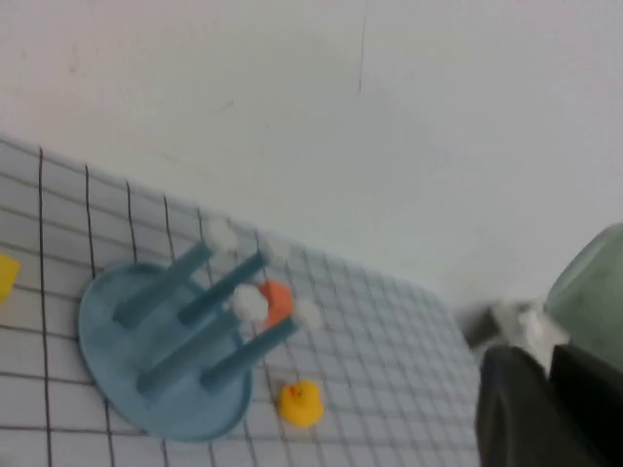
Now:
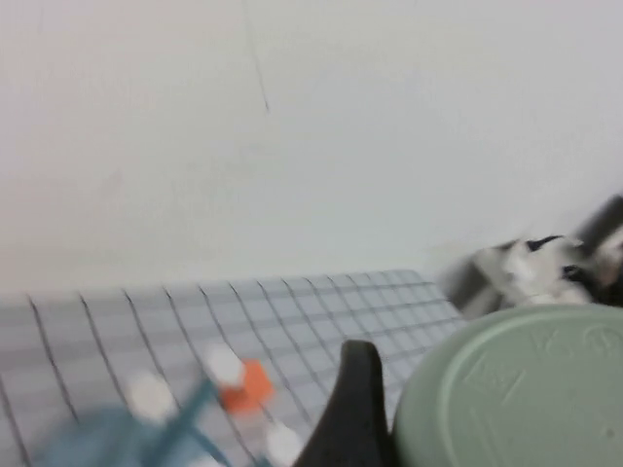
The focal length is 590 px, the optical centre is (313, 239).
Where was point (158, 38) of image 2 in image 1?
out of view
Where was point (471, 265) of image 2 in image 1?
[487, 312]
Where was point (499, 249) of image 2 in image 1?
[517, 306]
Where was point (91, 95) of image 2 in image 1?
[241, 20]
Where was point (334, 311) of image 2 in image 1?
[358, 294]
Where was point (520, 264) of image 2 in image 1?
[534, 321]
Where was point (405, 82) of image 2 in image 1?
[481, 103]
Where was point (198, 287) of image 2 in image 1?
[254, 226]
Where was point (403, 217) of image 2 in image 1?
[442, 233]
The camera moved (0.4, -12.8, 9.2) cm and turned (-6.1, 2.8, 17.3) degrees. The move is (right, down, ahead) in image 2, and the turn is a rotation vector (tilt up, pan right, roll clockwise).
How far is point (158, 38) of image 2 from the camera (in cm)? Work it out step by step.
Same point in image 1: out of view, so can't triangulate
Estimated depth ~ 45.5 cm
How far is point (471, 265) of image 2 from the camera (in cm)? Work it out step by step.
Same point in image 1: (487, 312)
Lens distortion: small
With the camera's turn undone = (487, 312) rotated by (6.1, -2.8, -17.3) degrees = (460, 199)
Disparity in y = 199 - 265 = -66 px
Pixels from centre = 199 - 239 = -40 px
Depth = (focal length * move down - pixels from centre * move ahead) / disparity = (590 * (-12.8) - (-40) * 9.2) / (-66) = (-7552 - (-368)) / (-66) = -7184 / (-66) = 108.8 cm
